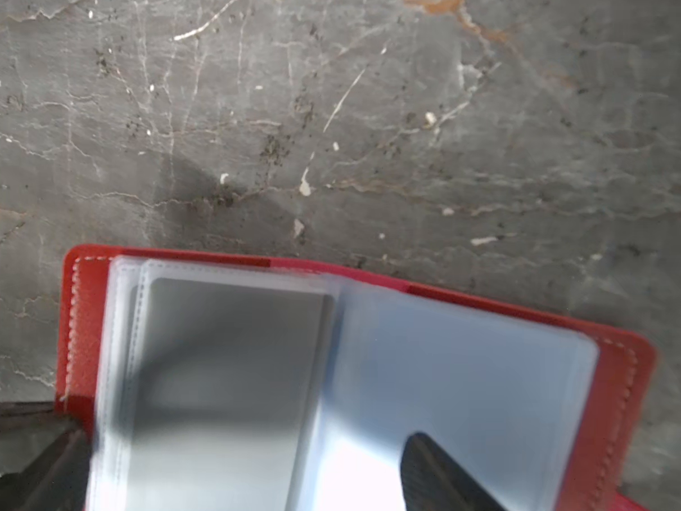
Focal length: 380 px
> What's the range from the camera to the spot at pixel (330,157)? Measure in cm. Just the number.
12.1
> What is the distance between the spot at pixel (407,287) and the spot at pixel (368,223), measured point to point? Measure in cm. Just the number.
2.1
> Checking: how far is the spot at pixel (139,152) from my camera right now? Measure in cm. Just the number.
12.6
> Please report the distance between the lens and the spot at pixel (131,198). Measure in cm. Just the number.
12.9
> How far away from the viewer does the spot at pixel (368,223) sit? Measure in cm. Just the number.
12.3
> depth from camera for the spot at pixel (407,287)
Measure in cm. Just the number.
12.0
